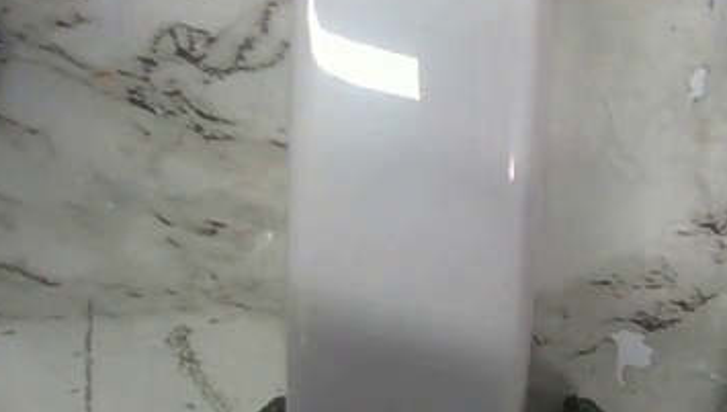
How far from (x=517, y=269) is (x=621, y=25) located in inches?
1.90

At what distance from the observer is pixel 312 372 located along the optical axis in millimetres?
107

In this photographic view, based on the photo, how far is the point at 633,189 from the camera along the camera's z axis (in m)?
0.133

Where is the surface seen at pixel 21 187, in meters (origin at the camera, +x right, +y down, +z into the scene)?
(-0.056, -0.003, 0.156)

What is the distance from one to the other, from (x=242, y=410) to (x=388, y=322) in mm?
66

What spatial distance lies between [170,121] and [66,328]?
0.144ft

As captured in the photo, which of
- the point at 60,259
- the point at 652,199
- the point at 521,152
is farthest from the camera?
the point at 60,259

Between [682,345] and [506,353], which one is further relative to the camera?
[682,345]

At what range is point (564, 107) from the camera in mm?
132

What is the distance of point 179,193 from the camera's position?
0.150 m

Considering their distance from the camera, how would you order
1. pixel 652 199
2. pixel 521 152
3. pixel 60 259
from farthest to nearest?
1. pixel 60 259
2. pixel 652 199
3. pixel 521 152

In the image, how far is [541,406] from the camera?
5.75 inches

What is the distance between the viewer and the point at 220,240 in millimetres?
151

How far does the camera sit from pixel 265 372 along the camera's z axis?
6.13 inches

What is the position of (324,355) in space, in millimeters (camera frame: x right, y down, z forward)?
(-4, 18, 106)

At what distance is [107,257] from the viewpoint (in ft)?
0.513

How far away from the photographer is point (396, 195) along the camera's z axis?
0.323 feet

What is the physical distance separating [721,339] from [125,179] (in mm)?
100

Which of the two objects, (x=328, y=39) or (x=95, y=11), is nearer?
(x=328, y=39)

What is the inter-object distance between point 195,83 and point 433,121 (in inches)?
2.34

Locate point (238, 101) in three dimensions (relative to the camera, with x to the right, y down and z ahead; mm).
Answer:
(-19, -16, 144)

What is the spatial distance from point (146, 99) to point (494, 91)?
0.071 meters
